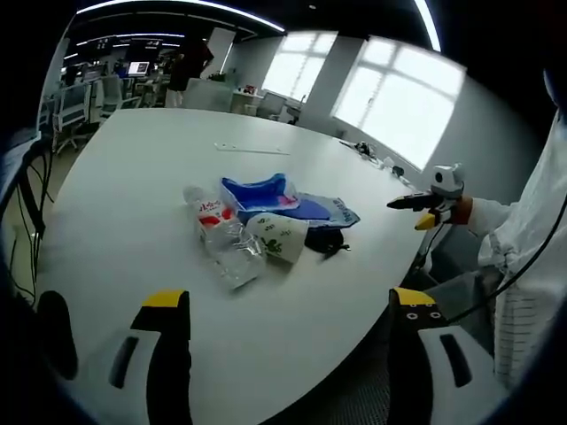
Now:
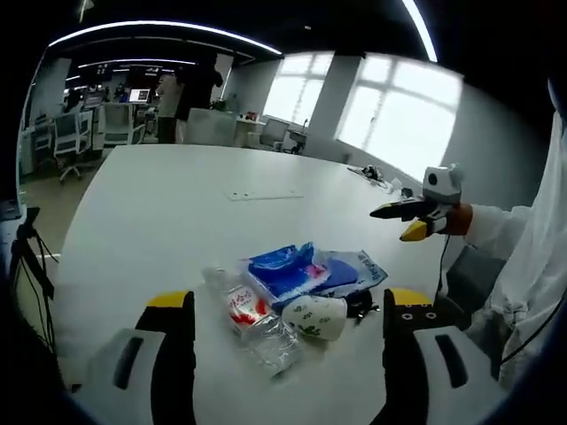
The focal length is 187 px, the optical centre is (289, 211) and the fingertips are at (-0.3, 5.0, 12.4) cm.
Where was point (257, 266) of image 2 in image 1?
[230, 182]
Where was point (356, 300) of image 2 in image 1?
[328, 240]
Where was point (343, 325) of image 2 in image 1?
[303, 240]
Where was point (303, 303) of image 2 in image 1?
[267, 216]
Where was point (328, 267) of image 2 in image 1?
[298, 199]
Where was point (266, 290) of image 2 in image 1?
[234, 199]
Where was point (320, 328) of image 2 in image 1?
[281, 242]
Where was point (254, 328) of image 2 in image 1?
[219, 234]
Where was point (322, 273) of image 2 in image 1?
[293, 202]
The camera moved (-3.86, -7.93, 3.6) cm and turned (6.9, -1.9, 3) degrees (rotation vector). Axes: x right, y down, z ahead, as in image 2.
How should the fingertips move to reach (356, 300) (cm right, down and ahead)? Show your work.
Match in image 1: (328, 240)
Lens distortion: too large to triangulate
Depth by eye: about 30.3 cm
Right of the camera: about 12.5 cm
Down from the camera: about 16.6 cm
Offset = (right, down, depth) - fingertips = (12.5, 16.6, 30.3) - (-0.3, 5.0, 12.4) = (12.8, 11.6, 17.9) cm
Would closing now pinch that exact spot? no
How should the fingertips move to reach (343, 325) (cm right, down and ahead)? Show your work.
Match in image 1: (303, 240)
Lens distortion: too large to triangulate
Depth by eye: about 19.8 cm
Right of the camera: about 6.9 cm
Down from the camera: about 14.5 cm
Offset = (right, down, depth) - fingertips = (6.9, 14.5, 19.8) - (-0.3, 5.0, 12.4) = (7.2, 9.5, 7.4) cm
Would closing now pinch that exact spot? no
